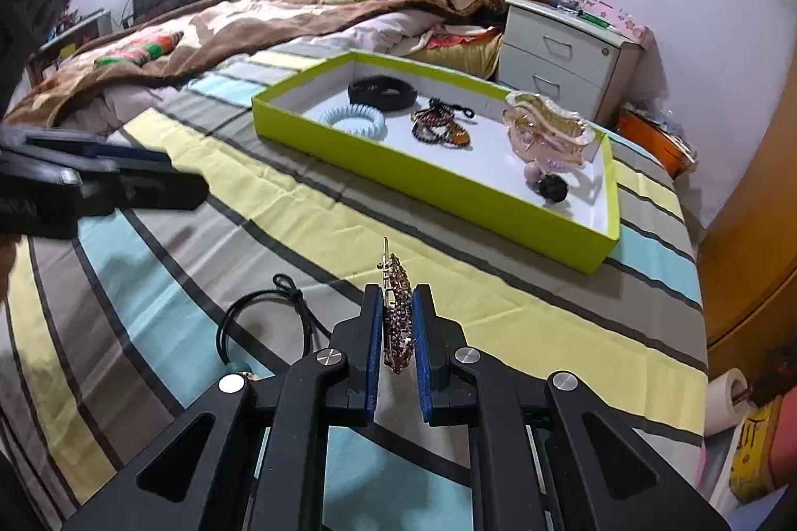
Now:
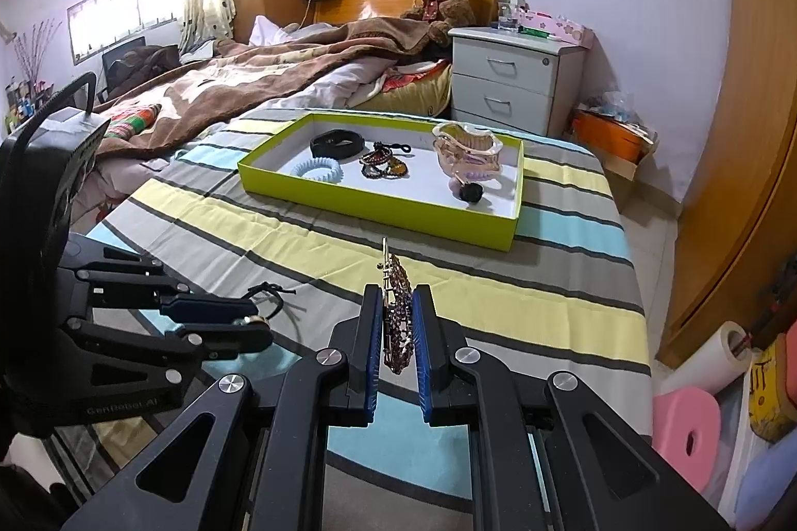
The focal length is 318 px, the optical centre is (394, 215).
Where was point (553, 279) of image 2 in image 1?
[635, 321]
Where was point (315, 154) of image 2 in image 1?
[353, 100]
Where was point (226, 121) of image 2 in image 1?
[251, 53]
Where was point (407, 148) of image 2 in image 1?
[470, 113]
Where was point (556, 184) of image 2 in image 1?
[634, 194]
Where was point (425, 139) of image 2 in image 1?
[493, 107]
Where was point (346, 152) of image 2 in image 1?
[394, 105]
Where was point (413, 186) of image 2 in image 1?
[477, 163]
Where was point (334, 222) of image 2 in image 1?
[371, 195]
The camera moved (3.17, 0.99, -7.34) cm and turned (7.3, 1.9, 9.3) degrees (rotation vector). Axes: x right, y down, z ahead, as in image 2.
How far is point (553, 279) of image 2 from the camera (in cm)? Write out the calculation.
Same point in image 1: (635, 321)
Lens distortion: too large to triangulate
Depth by eye ~ 21.4 cm
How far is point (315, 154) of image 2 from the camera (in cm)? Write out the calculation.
Same point in image 1: (353, 100)
Lens distortion: small
With the camera's turn undone = (353, 100) rotated by (-7.3, -1.9, -9.3) degrees = (330, 152)
Parallax in x = 330 - 315 = 15 px
Pixels from centre = 330 - 394 = -64 px
Depth = (focal length * move right - pixels from centre * move ahead) / parallax = (318 * 3.17 - (-64) * (-7.34)) / 15 = (1008.06 - 469.76) / 15 = 538.3 / 15 = 35.9 cm
